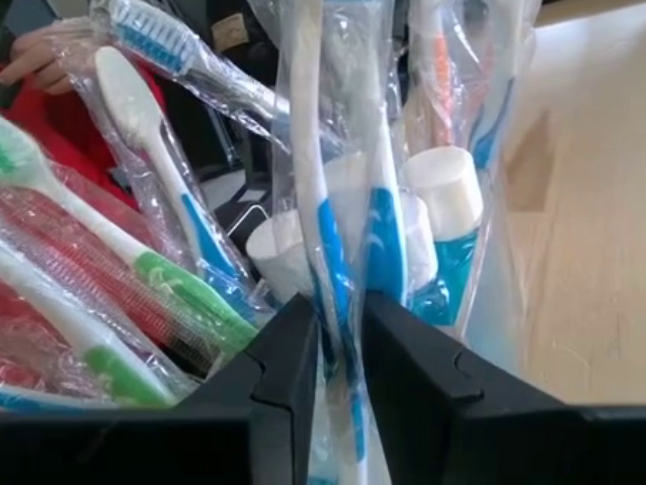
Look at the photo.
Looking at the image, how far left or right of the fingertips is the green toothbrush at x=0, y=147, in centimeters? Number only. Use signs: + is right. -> -7.6
